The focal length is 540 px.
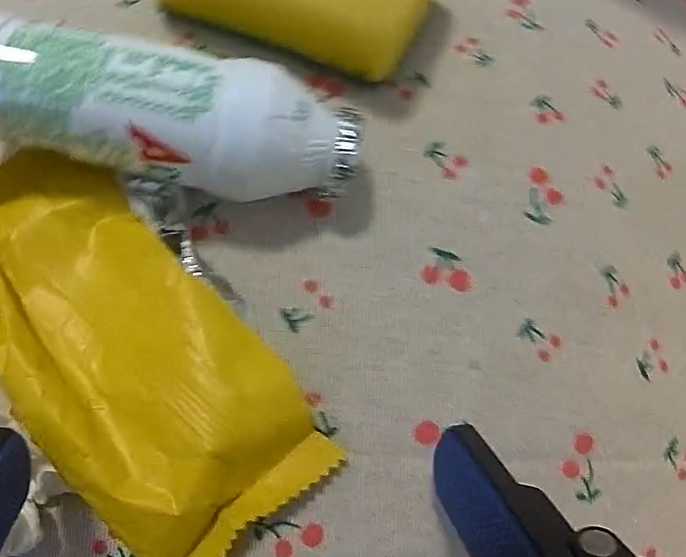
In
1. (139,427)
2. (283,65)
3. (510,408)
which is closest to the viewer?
(139,427)

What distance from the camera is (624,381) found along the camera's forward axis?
0.143 m

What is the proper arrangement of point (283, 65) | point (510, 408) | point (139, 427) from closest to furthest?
1. point (139, 427)
2. point (510, 408)
3. point (283, 65)

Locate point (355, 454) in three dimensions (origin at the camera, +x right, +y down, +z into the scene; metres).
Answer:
(0.004, 0.044, 0.131)

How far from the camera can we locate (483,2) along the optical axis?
185mm

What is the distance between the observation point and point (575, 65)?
0.179 meters

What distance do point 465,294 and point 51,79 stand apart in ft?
0.391

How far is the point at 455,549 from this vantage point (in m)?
0.125

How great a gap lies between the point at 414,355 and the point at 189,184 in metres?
0.072

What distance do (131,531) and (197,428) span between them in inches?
1.17

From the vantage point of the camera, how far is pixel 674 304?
0.152 meters

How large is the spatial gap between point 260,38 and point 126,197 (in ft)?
0.231

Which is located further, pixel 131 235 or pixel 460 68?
pixel 460 68

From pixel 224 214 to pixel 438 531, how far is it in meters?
0.103

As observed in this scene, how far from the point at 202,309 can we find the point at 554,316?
97 millimetres

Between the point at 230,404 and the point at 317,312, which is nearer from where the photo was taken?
the point at 230,404

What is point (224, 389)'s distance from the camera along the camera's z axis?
117 mm

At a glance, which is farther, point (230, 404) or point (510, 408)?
point (510, 408)

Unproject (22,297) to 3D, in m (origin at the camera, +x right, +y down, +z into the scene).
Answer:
(-0.080, 0.005, 0.119)

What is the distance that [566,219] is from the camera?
0.157 m

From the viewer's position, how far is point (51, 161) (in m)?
0.132

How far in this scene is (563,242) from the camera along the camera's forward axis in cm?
15.5

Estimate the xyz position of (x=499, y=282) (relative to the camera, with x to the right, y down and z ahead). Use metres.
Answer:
(0.045, 0.001, 0.149)
